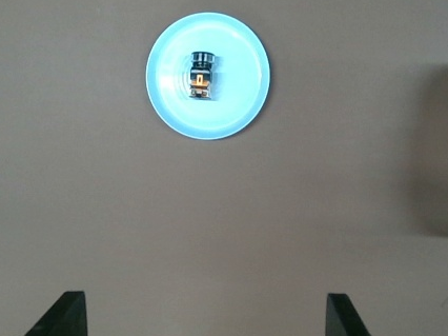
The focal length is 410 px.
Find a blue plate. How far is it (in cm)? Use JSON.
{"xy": [244, 110], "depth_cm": 61.3}
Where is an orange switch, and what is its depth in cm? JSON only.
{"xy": [202, 76], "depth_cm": 58.9}
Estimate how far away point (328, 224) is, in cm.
62.9
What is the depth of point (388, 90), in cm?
60.0
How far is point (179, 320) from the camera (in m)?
0.67
